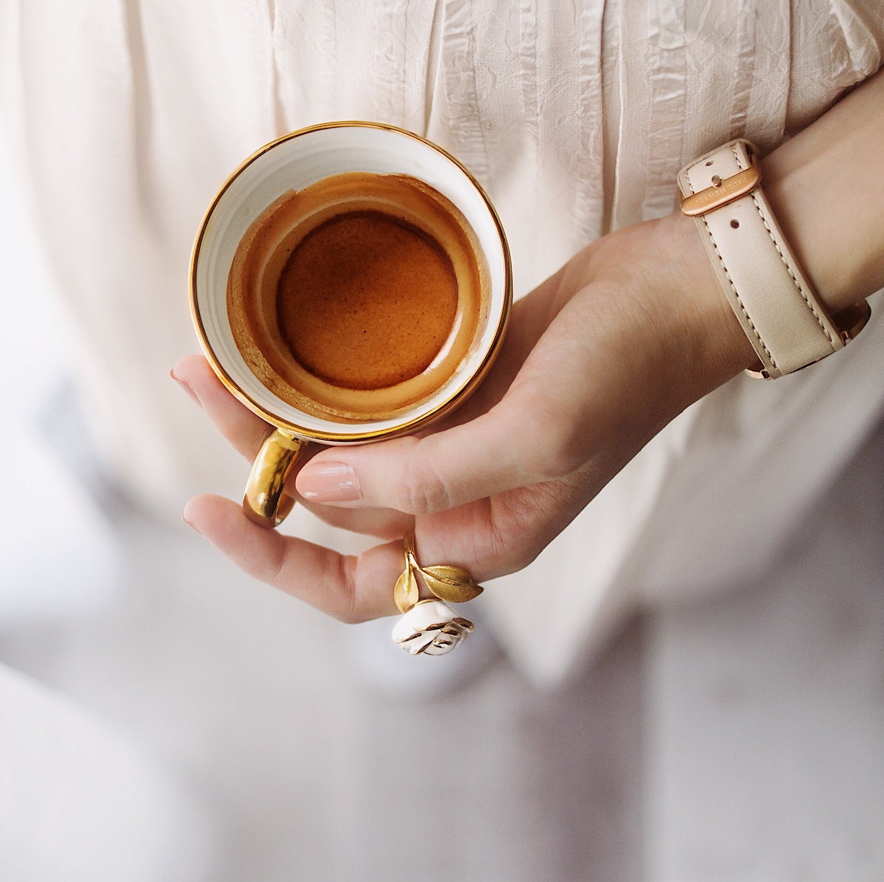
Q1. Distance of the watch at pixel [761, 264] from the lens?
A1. 19.2 cm

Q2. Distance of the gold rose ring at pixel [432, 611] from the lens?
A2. 21.2 cm

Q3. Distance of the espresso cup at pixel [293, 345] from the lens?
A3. 21.6 cm

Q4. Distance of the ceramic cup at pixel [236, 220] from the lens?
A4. 20.0 cm

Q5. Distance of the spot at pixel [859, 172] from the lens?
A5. 18.9 cm

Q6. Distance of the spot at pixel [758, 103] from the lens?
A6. 19.4 cm

